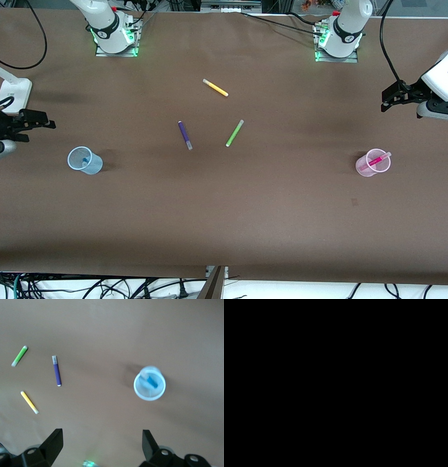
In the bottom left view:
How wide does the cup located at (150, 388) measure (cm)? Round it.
9
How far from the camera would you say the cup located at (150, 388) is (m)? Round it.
0.48
